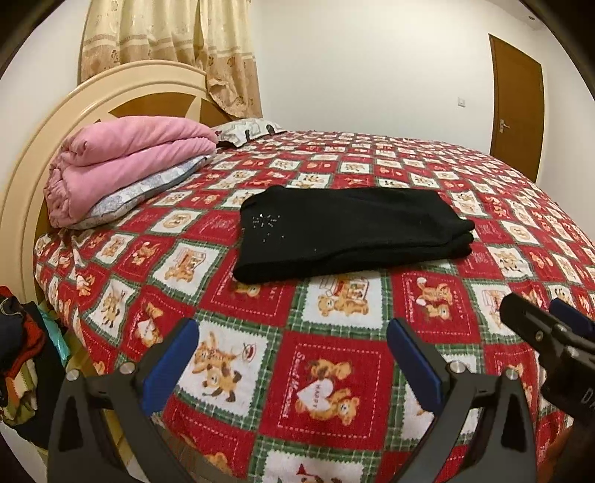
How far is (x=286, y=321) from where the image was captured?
19.8 cm

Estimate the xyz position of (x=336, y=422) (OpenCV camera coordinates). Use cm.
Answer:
(3.3, 12.4, 13.1)

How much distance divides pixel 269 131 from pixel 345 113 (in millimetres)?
1187

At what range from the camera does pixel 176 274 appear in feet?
0.830

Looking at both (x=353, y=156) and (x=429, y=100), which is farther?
(x=429, y=100)

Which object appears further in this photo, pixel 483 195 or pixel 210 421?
pixel 483 195

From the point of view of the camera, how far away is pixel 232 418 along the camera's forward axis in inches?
5.50

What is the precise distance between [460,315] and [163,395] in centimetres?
24.3

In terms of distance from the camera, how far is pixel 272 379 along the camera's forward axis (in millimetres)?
161

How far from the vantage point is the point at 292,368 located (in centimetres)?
16.7

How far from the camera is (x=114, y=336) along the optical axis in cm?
19.7

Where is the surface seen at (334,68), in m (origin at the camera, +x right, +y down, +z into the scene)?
(0.415, -1.786, 1.634)

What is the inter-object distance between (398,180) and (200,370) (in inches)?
21.31

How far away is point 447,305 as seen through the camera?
0.604ft

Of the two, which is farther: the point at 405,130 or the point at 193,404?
the point at 405,130

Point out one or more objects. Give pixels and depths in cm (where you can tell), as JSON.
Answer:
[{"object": "brown door", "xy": [517, 104]}, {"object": "folded pink blanket", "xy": [123, 164], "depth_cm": 39.5}, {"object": "patterned pillow", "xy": [245, 130], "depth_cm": 98.5}, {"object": "red teddy-bear bedspread", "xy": [335, 386], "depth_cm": 15.1}, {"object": "cream headboard", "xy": [34, 149]}]

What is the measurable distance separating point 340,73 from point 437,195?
2.150 meters

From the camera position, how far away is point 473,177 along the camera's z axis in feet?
1.737
